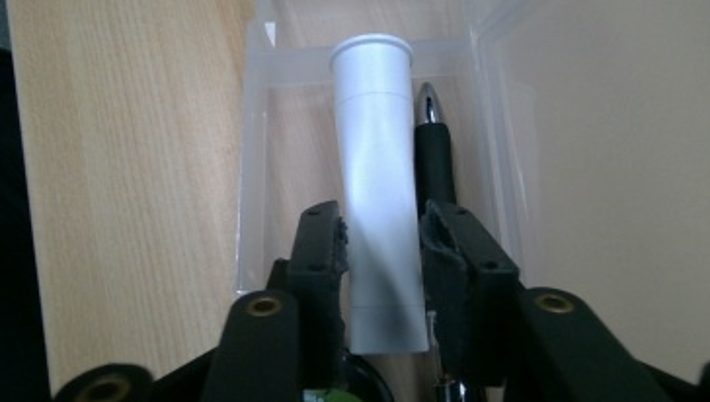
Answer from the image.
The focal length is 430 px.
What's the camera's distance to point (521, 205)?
about 5.3 inches
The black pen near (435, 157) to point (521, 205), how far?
about 1.4 inches
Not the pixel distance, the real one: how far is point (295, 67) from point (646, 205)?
about 4.9 inches
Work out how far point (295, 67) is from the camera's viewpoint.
about 6.0 inches
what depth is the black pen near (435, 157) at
about 4.7 inches
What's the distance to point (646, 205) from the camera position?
about 5.2 inches
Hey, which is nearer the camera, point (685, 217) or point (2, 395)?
point (685, 217)
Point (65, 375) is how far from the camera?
about 5.1 inches
